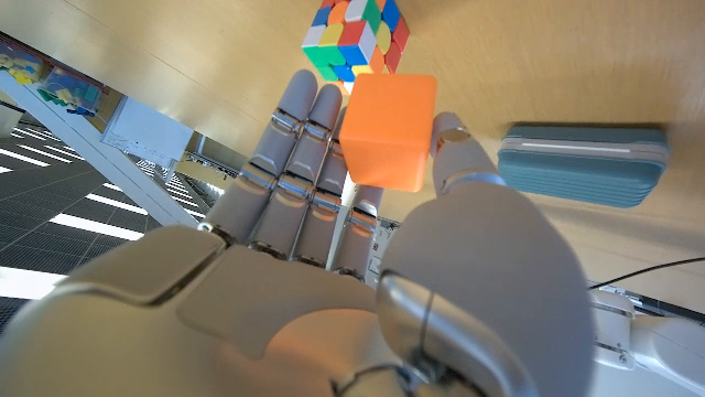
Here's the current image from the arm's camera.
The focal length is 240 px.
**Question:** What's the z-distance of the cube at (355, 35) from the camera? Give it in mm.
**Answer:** about 171 mm

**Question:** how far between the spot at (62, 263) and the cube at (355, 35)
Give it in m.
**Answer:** about 4.439 m

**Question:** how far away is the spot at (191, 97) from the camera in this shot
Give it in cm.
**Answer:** about 66.5 cm

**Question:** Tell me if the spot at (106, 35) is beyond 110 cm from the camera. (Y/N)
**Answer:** N

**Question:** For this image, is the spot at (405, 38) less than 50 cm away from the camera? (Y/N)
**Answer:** Y

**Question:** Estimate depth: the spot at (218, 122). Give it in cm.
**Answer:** about 81.6 cm

